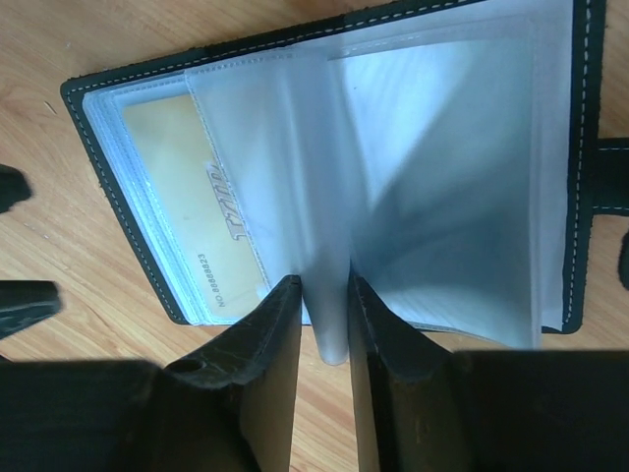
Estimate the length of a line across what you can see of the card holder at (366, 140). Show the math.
Actual size ≈ 15.4 cm
Edges: (111, 201), (599, 164)
Size in the image = √((599 - 111)² + (201 - 164)²) = 489 px
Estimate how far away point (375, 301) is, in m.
0.113
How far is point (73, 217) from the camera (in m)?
0.177
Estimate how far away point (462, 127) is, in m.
0.103
